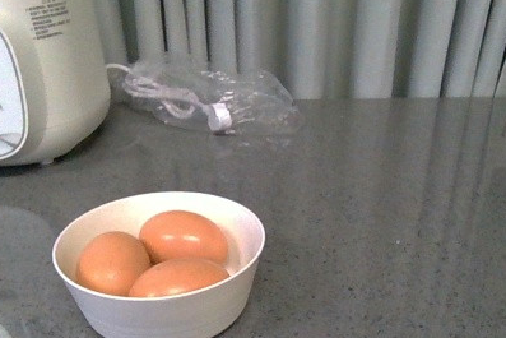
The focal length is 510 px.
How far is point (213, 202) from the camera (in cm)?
32.9
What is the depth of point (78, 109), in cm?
49.7
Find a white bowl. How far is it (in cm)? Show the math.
Location: (168, 322)
Edge pixels: (57, 271), (255, 271)
Size in pixels = 255 - 57 = 198 px
Real size ≈ 10.5 cm
Distance from the camera = focal length * real size / size in pixels = 510 * 10.5 / 198 = 27.0 cm
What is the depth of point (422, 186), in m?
0.458
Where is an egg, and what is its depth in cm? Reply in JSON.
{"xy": [112, 260], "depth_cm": 28.1}
